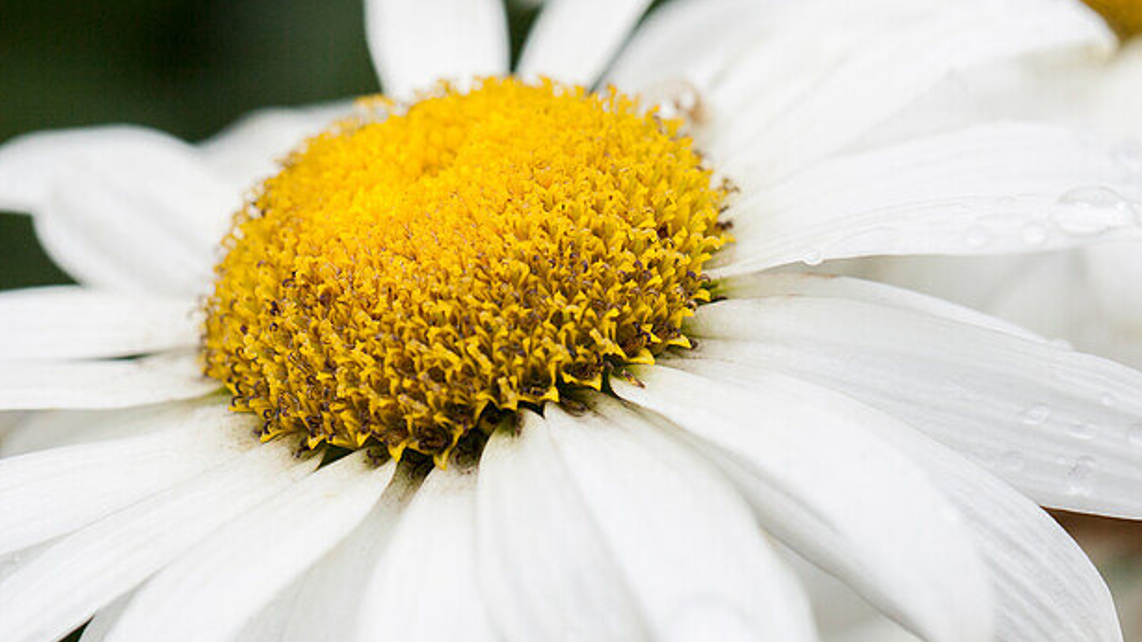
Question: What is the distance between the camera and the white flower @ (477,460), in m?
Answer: The camera is 0.163 metres from the white flower @ (477,460).

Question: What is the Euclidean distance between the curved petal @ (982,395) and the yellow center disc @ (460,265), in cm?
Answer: That's roughly 2.8 centimetres.

